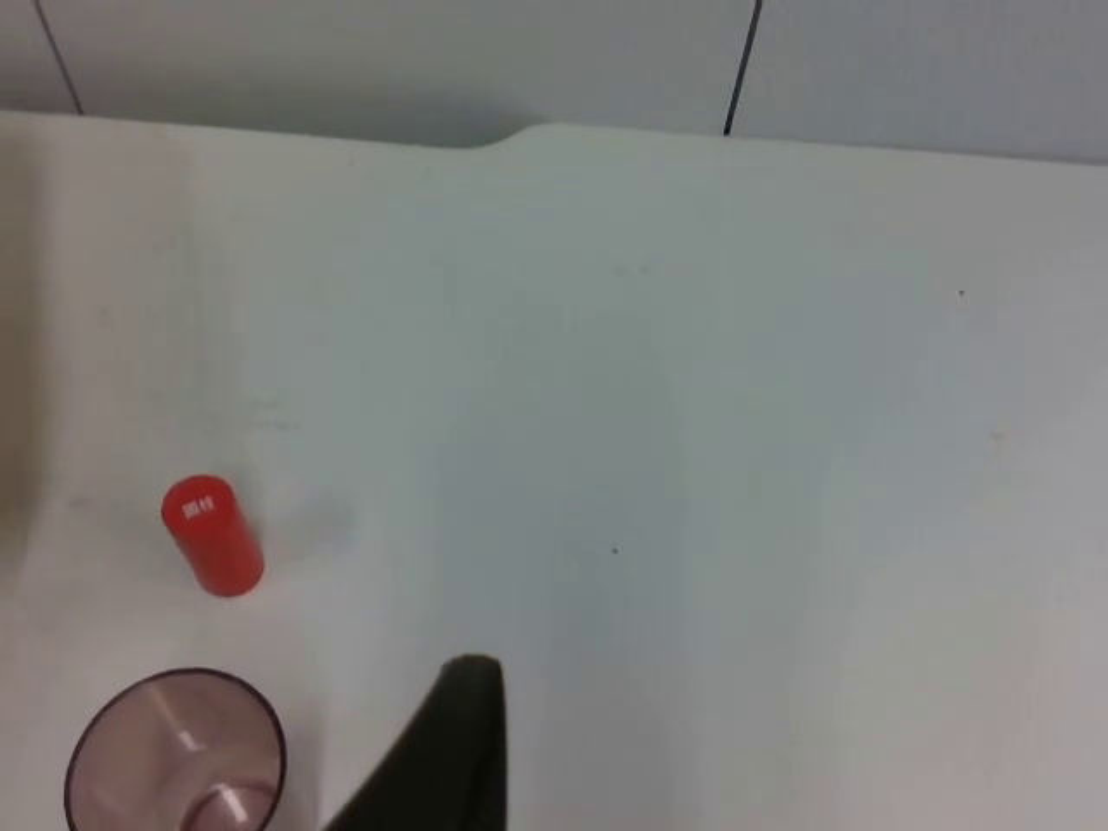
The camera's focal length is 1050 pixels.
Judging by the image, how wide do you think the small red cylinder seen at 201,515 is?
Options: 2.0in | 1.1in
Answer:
1.1in
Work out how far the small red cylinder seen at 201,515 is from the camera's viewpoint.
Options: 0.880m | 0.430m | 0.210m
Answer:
0.430m
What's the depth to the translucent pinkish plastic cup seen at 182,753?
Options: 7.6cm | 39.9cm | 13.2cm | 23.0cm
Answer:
39.9cm
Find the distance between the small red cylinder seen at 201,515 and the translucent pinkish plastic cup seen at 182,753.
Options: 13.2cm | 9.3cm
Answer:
9.3cm
